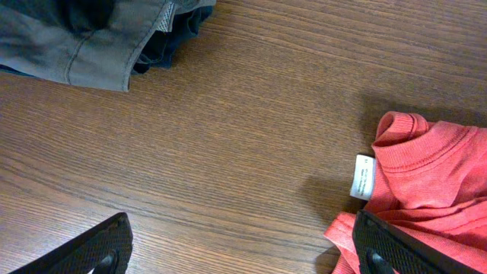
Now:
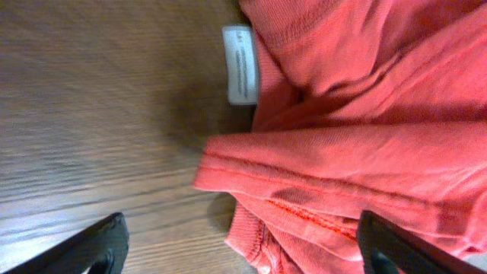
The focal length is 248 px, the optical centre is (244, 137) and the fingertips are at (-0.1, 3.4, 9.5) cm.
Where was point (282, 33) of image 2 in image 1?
[395, 169]
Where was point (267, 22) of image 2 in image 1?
[386, 160]
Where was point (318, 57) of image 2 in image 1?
[415, 187]
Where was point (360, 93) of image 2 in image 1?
[441, 216]
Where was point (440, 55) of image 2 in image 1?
out of view
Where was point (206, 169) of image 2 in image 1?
[335, 228]
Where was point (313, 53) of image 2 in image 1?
[412, 184]
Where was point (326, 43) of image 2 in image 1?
[422, 181]
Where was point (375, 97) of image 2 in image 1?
[453, 222]
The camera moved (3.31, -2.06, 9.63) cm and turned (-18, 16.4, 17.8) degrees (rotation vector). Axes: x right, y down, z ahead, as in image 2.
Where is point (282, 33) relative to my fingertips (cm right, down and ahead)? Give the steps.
In image 1: (395, 169)
Lens distortion: small
Corrected for the turn = (395, 169) rotated by (18, -16.4, -17.8) degrees = (305, 58)
Parallax in y = 58 - 33 = 25 px
Pixels from centre = 58 - 137 = -79 px
Depth = (focal length * move down - pixels from centre * move ahead) / parallax = (248 * (-2.06) - (-79) * 9.63) / 25 = (-510.88 - (-760.77)) / 25 = 249.89 / 25 = 10.0 cm
Right of the camera = (x - centre x) * depth / focal length = (282 - 244) * 10.0 / 248 = 1.5 cm
Down from the camera = (y - centre y) * depth / focal length = (33 - 137) * 10.0 / 248 = -4.2 cm
From the fingertips = (right, down, depth) - fingertips = (1.5, -4.2, 10.0) - (-0.1, 3.4, 9.5) = (1.6, -7.6, 0.5) cm
If I closed now, would that point be between the fingertips? no
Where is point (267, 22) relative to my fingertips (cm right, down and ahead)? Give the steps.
In image 1: (386, 160)
Lens distortion: small
Corrected for the turn = (386, 160) rotated by (18, -16.4, -17.8) degrees = (296, 52)
Parallax in y = 52 - 22 = 30 px
Pixels from centre = 52 - 137 = -85 px
Depth = (focal length * move down - pixels from centre * move ahead) / parallax = (248 * (-2.06) - (-85) * 9.63) / 30 = (-510.88 - (-818.55)) / 30 = 307.67 / 30 = 10.3 cm
Right of the camera = (x - centre x) * depth / focal length = (267 - 244) * 10.3 / 248 = 1.0 cm
Down from the camera = (y - centre y) * depth / focal length = (22 - 137) * 10.3 / 248 = -4.8 cm
From the fingertips = (right, down, depth) - fingertips = (1.0, -4.8, 10.3) - (-0.1, 3.4, 9.5) = (1.1, -8.2, 0.8) cm
If I closed now, would that point be between the fingertips? no
